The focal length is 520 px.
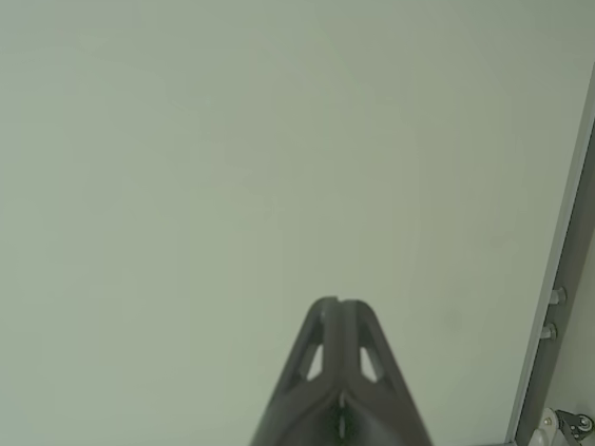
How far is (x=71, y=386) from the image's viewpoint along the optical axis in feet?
3.139

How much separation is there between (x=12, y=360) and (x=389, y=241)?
70.1 centimetres

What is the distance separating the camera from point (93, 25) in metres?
0.690

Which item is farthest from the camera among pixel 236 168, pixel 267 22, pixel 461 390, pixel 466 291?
pixel 461 390

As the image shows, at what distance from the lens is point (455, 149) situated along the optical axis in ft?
2.525

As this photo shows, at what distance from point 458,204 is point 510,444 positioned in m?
0.612

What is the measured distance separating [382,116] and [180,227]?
34.8cm

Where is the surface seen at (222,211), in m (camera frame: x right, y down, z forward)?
(-0.115, -0.016, 0.807)

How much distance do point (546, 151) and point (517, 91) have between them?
4.32 inches

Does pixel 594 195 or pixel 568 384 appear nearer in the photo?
pixel 594 195

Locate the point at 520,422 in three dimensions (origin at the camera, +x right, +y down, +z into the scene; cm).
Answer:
(49.8, 44.5, 109.3)

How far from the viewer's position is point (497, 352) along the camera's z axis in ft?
3.131

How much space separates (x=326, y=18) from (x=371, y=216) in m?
0.295

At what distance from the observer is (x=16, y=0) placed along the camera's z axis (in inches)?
26.56

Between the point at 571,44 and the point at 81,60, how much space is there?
65.4cm

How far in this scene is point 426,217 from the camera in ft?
2.689

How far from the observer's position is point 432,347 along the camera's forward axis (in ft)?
3.091

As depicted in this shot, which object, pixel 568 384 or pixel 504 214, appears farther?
pixel 568 384

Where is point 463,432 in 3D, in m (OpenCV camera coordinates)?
(0.356, 0.450, 1.054)

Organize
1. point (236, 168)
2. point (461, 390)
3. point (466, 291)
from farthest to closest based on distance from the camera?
1. point (461, 390)
2. point (466, 291)
3. point (236, 168)

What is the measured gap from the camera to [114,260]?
2.757 ft

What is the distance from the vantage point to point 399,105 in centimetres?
74.0

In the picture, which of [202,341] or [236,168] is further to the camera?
[202,341]
